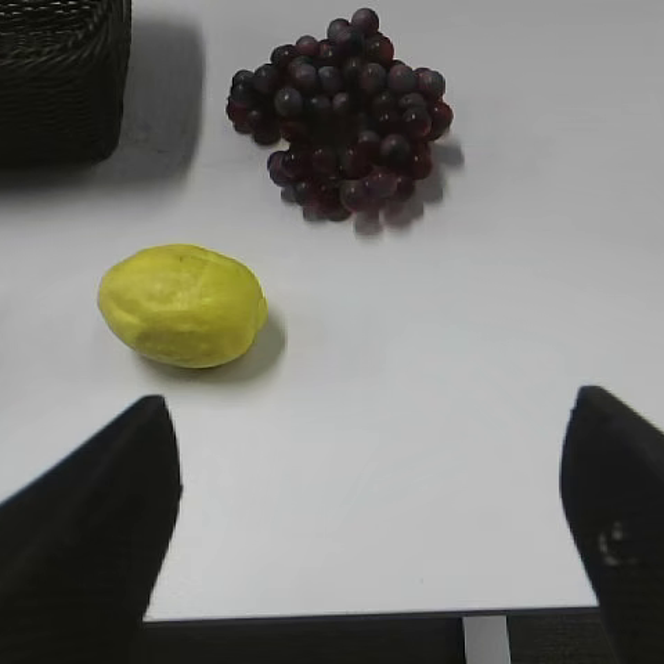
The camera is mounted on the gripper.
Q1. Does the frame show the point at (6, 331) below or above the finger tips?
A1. above

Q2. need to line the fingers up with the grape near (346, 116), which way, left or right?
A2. left

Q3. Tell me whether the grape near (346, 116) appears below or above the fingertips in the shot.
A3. above

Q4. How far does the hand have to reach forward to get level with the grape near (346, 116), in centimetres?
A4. 34.4 centimetres

